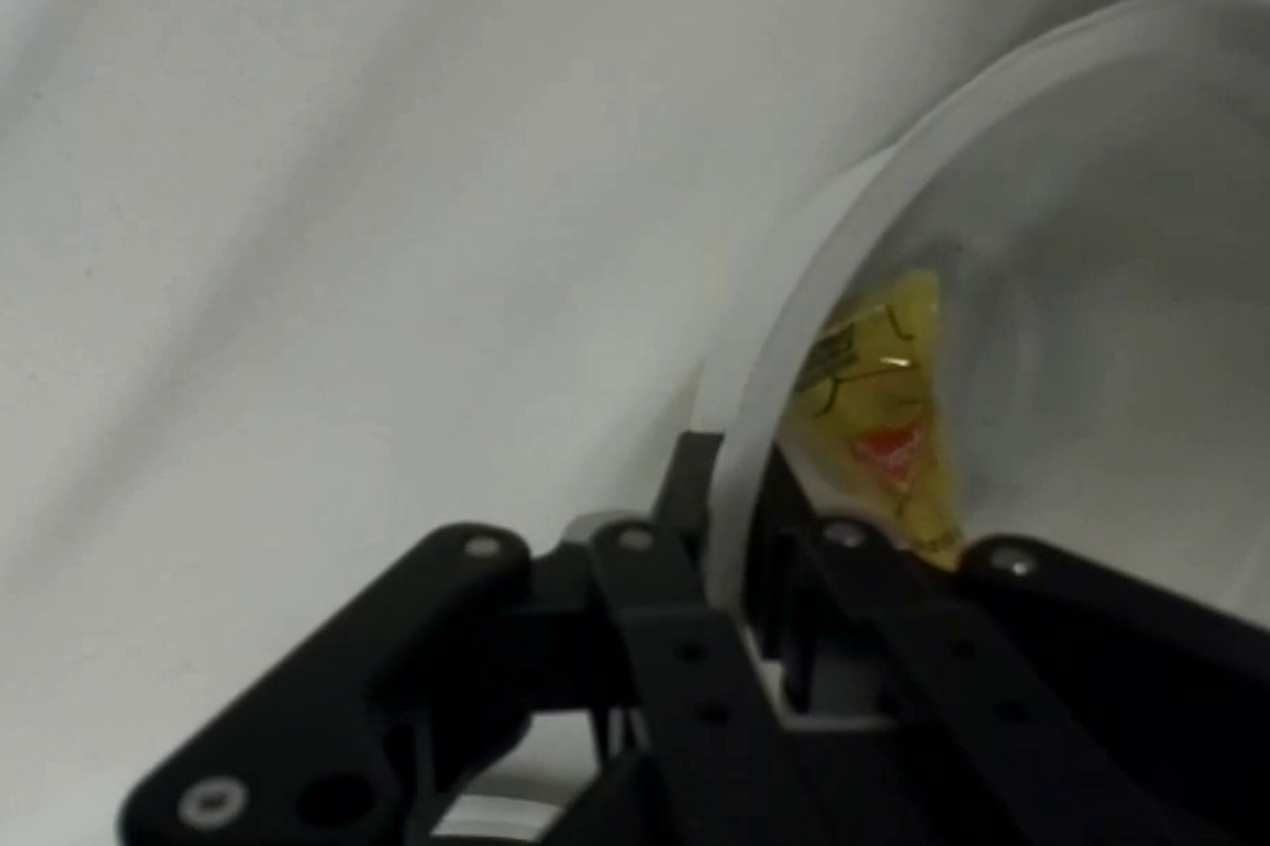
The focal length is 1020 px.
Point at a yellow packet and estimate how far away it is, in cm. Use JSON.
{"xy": [863, 413], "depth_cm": 20.0}
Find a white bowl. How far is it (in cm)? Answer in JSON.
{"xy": [1147, 191], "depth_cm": 18.8}
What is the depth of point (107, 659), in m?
0.206
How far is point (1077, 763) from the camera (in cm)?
8.1
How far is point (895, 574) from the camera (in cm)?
11.9
